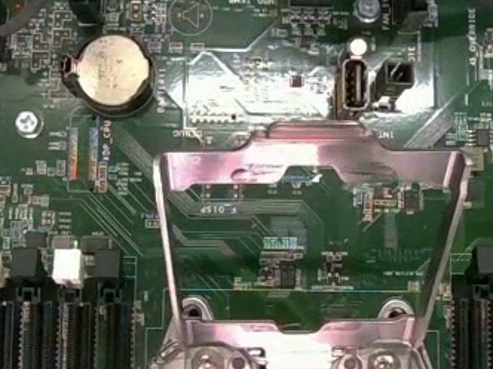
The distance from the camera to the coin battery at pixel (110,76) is 160 millimetres.
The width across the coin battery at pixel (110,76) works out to 23 millimetres.
